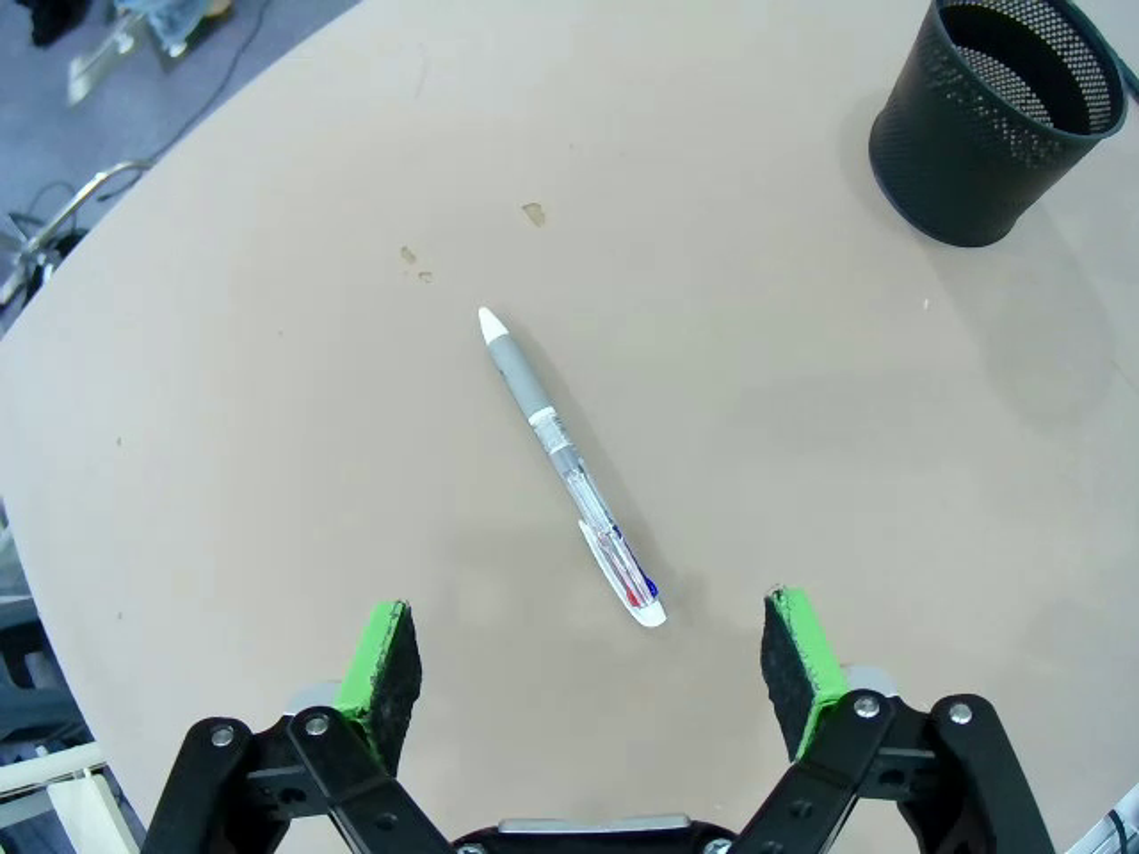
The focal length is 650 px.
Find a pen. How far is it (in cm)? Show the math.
Location: (634, 588)
Opposite edges: (479, 313), (654, 624)
Apparent size = sqrt((654 - 479)^2 + (624 - 313)^2) = 357 px
True size ≈ 13.9 cm
Distance from the camera = focal length * true size / apparent size = 650 * 13.9 / 357 = 25.3 cm
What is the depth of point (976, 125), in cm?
16.5
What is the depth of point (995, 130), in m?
0.160
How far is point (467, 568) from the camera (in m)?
0.251
